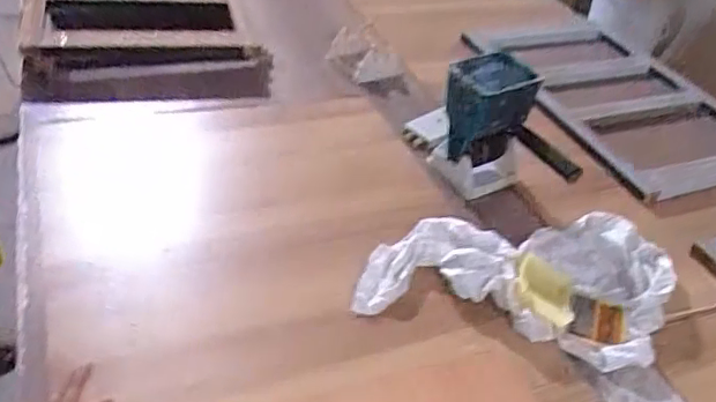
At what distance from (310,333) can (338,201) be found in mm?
241

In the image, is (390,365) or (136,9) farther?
(136,9)

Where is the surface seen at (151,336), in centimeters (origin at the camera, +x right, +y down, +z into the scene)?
(-22.8, 15.0, 74.4)

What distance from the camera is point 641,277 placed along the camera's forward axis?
0.816 metres

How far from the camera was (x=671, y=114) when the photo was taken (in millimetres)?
1119

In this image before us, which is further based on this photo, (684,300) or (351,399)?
(684,300)

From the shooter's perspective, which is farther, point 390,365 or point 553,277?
point 553,277

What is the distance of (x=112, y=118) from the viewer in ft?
3.403

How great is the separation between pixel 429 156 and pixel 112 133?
49.9 cm

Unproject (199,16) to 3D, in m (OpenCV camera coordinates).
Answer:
(-0.292, -0.340, 1.219)

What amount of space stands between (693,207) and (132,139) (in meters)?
0.868

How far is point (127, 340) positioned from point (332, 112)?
0.517m

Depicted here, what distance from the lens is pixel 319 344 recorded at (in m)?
0.750

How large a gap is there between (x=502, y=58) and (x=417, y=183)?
0.219m

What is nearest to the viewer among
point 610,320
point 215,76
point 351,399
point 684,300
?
point 351,399

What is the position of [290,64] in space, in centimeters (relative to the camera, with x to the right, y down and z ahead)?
(-12.1, -24.6, 118.2)

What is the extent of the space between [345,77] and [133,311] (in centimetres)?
59.0

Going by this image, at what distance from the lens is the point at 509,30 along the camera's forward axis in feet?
4.252

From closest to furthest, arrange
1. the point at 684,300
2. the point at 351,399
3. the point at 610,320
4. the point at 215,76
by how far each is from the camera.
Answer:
the point at 351,399 < the point at 610,320 < the point at 684,300 < the point at 215,76

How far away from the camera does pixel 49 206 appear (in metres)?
1.027

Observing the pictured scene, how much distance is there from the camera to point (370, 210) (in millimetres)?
924

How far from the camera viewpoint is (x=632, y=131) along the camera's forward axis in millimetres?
1084

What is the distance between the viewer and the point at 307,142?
3.368 ft
